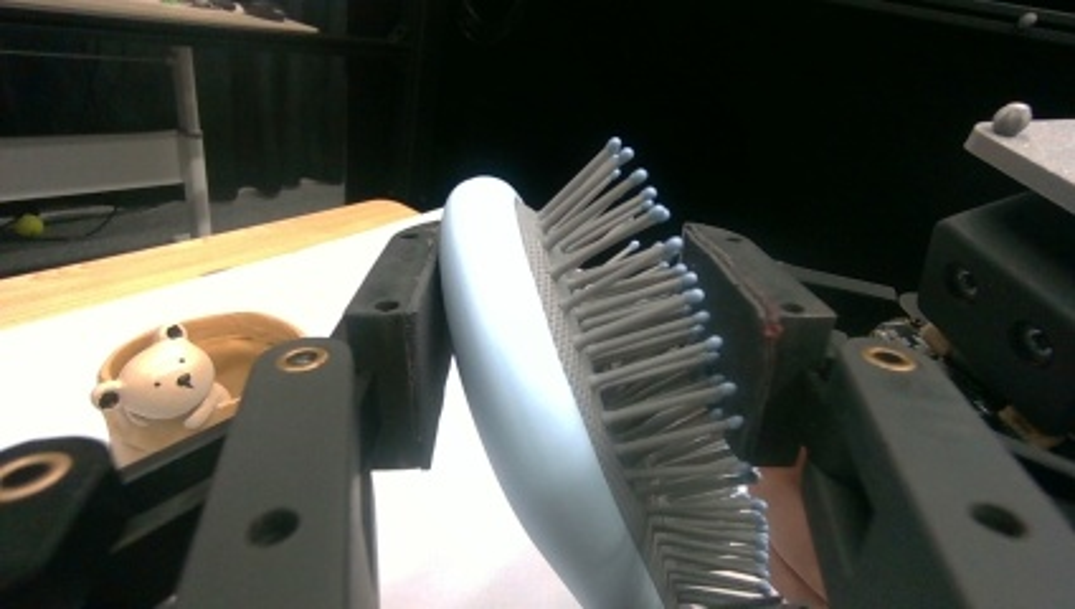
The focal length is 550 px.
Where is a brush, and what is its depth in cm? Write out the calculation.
Position in the image: (586, 351)
Endpoints: (479, 433), (716, 365)
Apparent size = sqrt((716 - 479)**2 + (433 - 365)**2) = 247 px
Real size ~ 4.1 cm
Depth = focal length * real size / apparent size = 550 * 4.1 / 247 = 9.1 cm
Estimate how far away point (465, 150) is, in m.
1.531
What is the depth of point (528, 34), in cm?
133.1
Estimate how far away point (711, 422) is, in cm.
9.0
